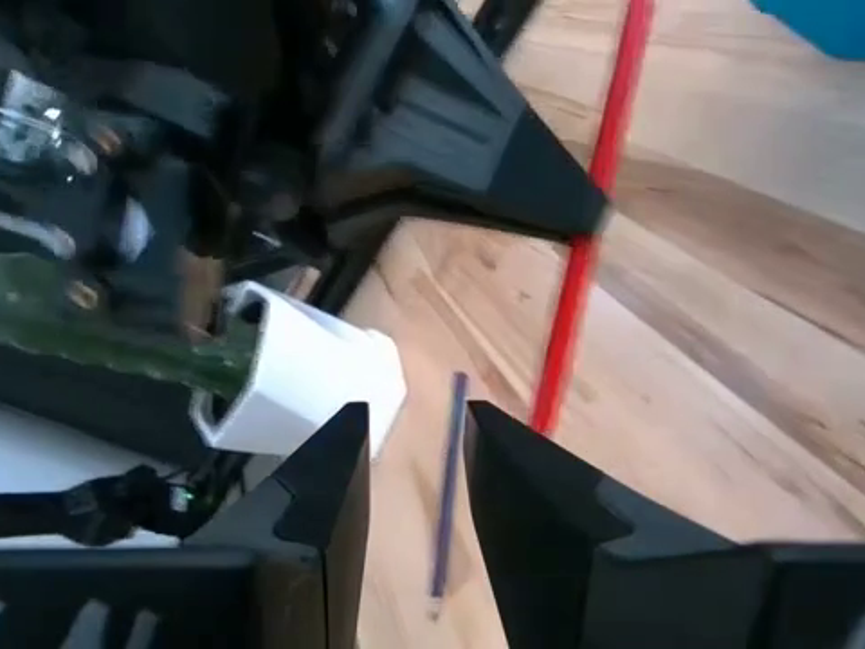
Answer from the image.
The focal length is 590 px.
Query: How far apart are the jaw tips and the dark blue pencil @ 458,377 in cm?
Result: The fingertips are 35.7 cm from the dark blue pencil @ 458,377.
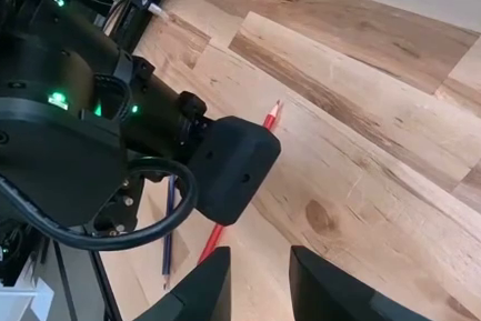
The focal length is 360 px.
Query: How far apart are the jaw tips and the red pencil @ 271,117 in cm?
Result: The fingertips are 23.7 cm from the red pencil @ 271,117.
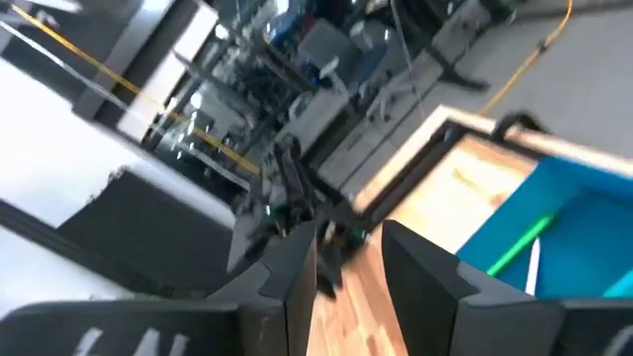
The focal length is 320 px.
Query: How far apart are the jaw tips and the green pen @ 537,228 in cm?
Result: The fingertips are 42.8 cm from the green pen @ 537,228.
